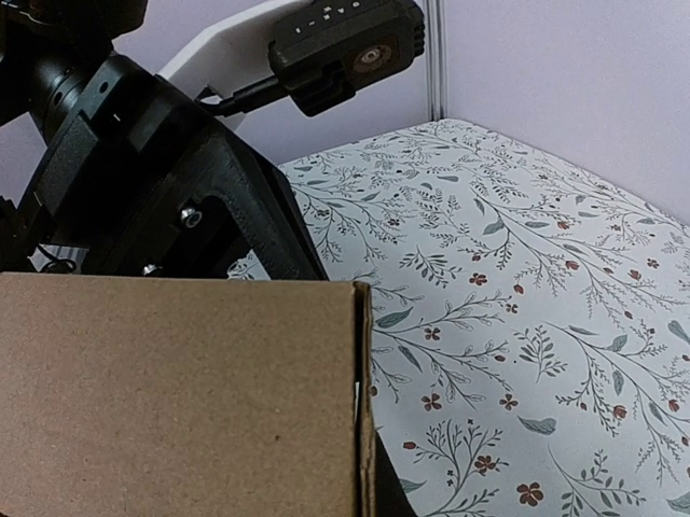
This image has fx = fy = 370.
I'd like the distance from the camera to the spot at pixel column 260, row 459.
around 4.8 centimeters
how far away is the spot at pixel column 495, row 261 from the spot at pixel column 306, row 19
around 30.1 centimeters
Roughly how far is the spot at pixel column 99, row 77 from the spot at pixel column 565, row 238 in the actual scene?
around 41.8 centimeters
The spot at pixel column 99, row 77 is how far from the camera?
around 7.5 centimeters
